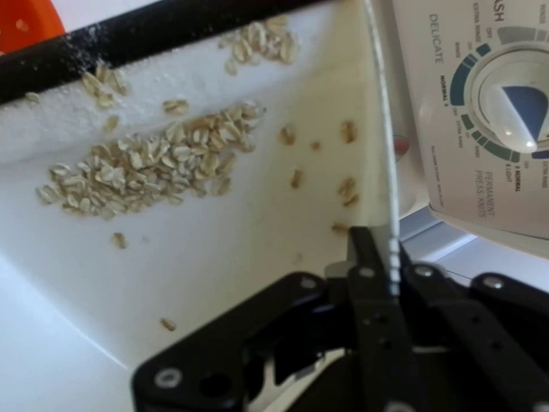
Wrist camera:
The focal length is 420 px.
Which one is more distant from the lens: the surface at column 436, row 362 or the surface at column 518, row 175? The farther one is the surface at column 518, row 175.
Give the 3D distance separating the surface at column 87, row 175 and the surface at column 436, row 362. About 17.4 centimetres, straight-line.
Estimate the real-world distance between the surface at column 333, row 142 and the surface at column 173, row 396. Best guess: 13.5 centimetres.
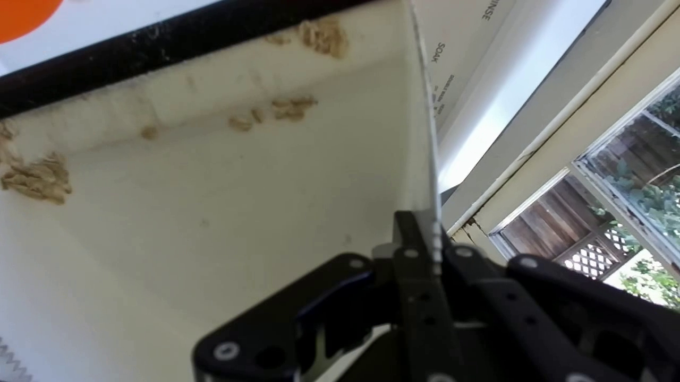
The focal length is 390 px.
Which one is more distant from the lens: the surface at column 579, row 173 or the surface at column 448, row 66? The farther one is the surface at column 579, row 173.
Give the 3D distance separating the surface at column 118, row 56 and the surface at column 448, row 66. About 26.0 centimetres, straight-line.
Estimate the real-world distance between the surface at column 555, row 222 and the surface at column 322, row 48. Best guess: 415.3 centimetres.
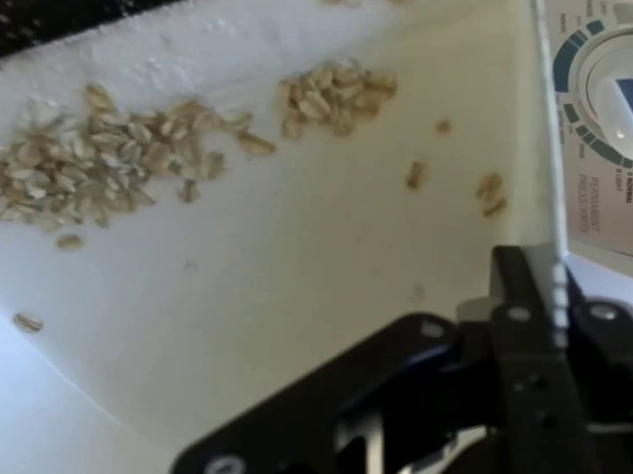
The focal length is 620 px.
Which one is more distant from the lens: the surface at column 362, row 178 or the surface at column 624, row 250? The farther one is the surface at column 624, row 250.
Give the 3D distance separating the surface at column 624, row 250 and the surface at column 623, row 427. About 30.5 centimetres, straight-line.
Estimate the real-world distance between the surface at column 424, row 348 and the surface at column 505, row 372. Best guess: 1.8 centimetres.
